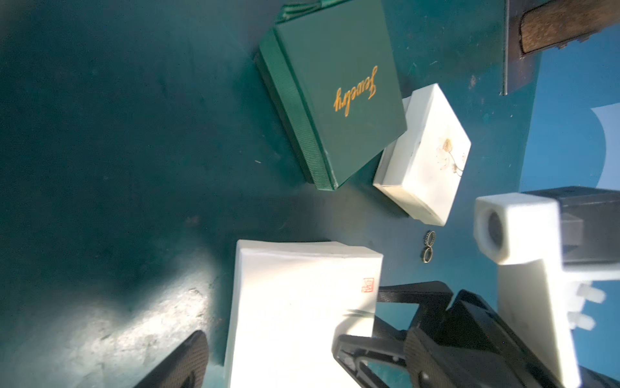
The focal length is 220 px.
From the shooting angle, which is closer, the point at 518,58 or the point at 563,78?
the point at 518,58

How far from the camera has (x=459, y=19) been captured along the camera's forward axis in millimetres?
244

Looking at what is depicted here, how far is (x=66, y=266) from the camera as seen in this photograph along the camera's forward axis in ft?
0.313

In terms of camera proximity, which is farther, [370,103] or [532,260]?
[370,103]

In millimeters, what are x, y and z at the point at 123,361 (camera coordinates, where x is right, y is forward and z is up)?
(-95, 111, -75)

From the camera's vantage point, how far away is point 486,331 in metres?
0.124

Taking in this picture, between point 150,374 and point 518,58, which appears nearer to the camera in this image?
point 150,374

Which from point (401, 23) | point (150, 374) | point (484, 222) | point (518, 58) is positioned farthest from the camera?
point (518, 58)

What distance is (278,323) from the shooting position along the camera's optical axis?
111 millimetres

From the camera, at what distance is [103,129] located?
3.80 inches

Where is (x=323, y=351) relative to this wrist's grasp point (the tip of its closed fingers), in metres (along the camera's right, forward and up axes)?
(0.009, 0.028, -0.027)

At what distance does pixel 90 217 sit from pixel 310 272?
0.105 meters

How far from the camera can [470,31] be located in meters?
0.261

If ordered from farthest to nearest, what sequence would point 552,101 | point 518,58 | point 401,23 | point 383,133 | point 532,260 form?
point 552,101 → point 518,58 → point 401,23 → point 383,133 → point 532,260

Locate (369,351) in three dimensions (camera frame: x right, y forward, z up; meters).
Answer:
(0.036, 0.125, -0.078)

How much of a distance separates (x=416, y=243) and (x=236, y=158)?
22.2 cm

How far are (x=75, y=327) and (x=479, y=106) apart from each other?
440 mm

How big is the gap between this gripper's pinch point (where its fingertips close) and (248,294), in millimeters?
31

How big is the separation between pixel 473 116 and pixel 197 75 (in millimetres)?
339

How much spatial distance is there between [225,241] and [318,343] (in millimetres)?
77

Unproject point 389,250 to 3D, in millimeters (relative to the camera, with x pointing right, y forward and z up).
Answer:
(87, 228, -44)

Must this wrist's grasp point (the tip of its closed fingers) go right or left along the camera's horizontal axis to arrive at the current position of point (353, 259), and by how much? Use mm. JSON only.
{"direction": "right", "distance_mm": 27}

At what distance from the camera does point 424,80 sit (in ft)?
0.731

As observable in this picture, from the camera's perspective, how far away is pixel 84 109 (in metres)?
0.092

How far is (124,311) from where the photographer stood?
109 millimetres

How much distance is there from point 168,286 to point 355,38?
0.167 metres

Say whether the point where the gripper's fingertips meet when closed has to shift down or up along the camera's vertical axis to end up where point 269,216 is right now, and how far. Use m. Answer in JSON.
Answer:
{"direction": "up", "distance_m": 0.044}
